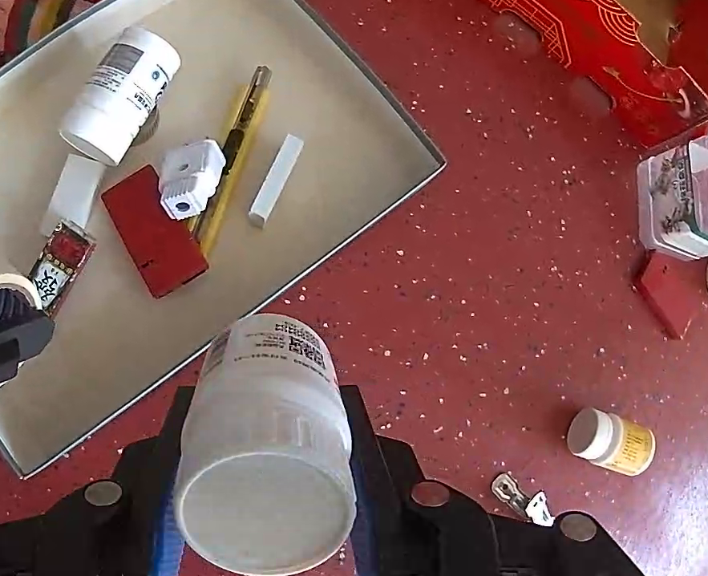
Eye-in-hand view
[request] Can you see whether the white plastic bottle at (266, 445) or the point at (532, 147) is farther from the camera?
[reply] point at (532, 147)
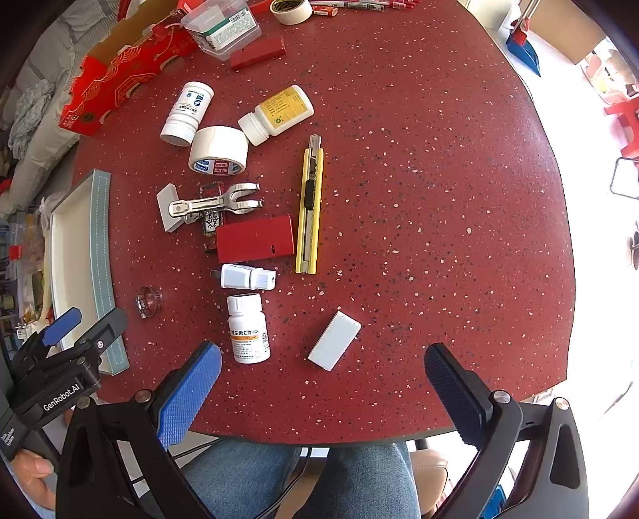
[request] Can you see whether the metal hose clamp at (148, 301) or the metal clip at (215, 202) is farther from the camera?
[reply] metal hose clamp
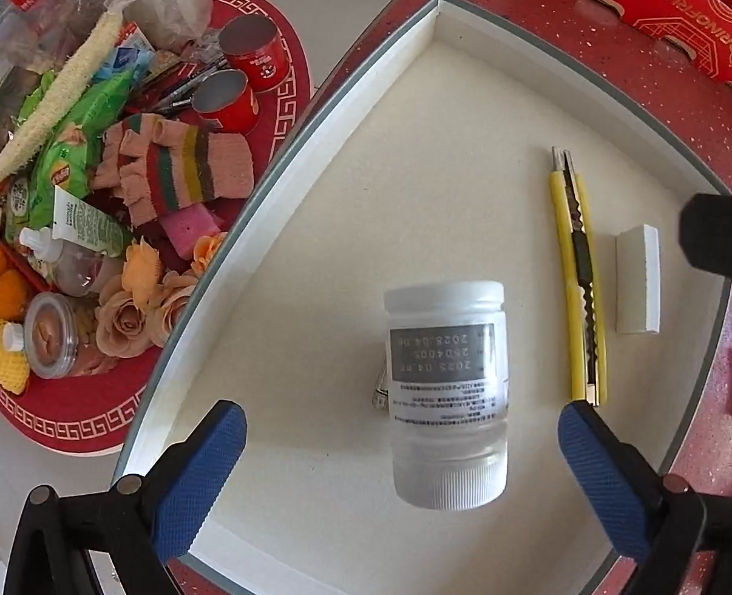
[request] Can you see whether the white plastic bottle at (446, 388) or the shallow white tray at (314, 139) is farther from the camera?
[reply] shallow white tray
